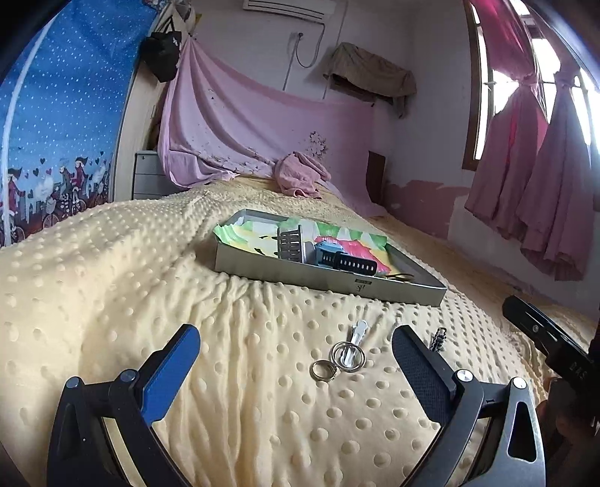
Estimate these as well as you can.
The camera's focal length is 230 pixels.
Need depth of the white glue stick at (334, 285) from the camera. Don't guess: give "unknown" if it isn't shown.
unknown

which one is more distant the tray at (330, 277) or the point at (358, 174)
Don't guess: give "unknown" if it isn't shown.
The point at (358, 174)

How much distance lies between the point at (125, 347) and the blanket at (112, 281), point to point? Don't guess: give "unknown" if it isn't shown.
8.5 cm

